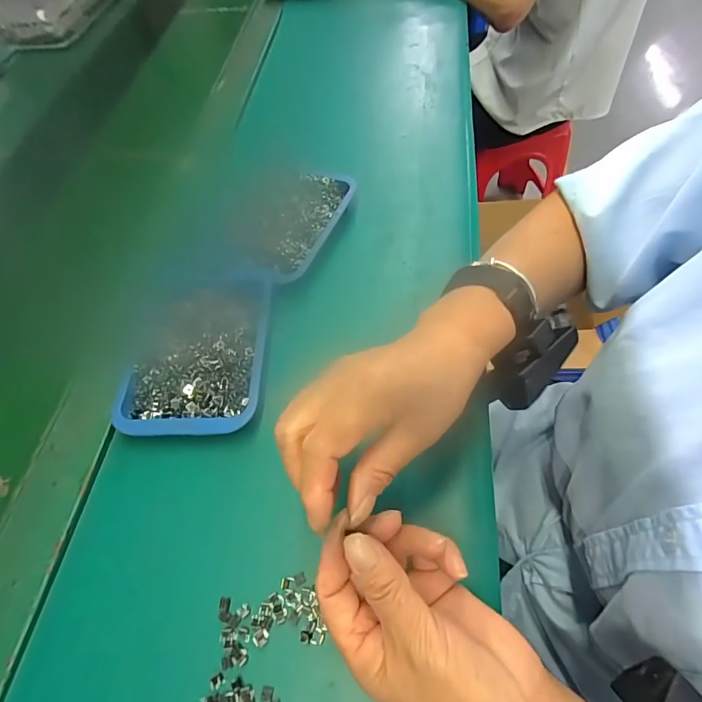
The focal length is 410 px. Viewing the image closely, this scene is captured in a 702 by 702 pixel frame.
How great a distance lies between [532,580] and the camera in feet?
1.17

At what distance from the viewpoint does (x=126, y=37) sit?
83.5 centimetres

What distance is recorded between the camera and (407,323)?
374 millimetres

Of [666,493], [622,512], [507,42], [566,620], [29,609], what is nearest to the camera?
[666,493]

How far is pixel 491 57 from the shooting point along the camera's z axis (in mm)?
916

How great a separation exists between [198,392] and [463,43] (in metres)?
0.63

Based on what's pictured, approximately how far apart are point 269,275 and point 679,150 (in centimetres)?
30.3

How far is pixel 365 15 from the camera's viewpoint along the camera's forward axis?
26.64 inches

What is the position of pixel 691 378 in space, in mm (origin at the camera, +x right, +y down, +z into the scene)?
(172, 14, 209)

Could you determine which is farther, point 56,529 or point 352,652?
point 56,529

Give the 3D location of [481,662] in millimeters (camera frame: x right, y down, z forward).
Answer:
(59, 141, 187)

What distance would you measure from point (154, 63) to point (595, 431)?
1.05m

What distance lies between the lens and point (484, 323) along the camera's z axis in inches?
9.93

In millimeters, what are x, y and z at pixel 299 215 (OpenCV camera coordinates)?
(-51, -134, 408)

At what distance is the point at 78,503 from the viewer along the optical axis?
0.31m

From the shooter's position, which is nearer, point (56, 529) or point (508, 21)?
point (56, 529)

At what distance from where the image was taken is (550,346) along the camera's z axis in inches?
10.85

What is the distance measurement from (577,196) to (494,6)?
0.56 metres

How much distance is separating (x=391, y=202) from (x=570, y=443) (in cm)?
29.9

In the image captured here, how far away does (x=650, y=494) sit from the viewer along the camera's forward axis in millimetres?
223

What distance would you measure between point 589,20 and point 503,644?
0.96m

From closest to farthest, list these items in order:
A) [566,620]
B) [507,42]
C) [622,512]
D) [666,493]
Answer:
1. [666,493]
2. [622,512]
3. [566,620]
4. [507,42]

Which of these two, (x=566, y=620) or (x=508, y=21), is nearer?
(x=566, y=620)
